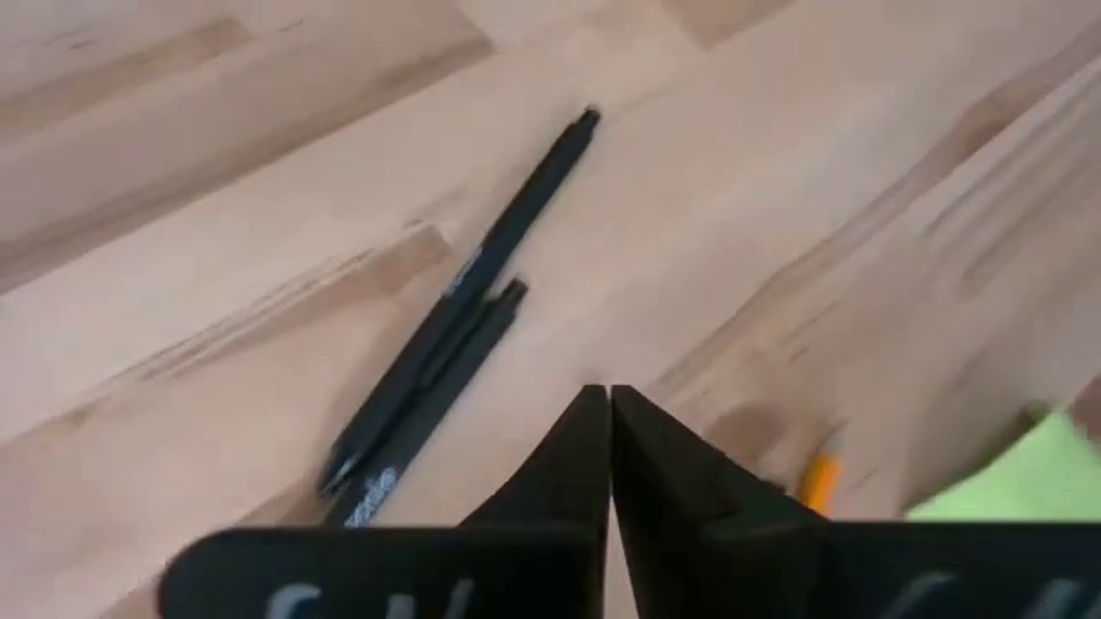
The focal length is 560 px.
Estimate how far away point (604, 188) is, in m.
0.19
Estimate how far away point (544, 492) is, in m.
0.06
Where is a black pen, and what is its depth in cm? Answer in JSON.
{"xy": [387, 401], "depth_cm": 14.9}
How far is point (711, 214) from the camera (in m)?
0.20
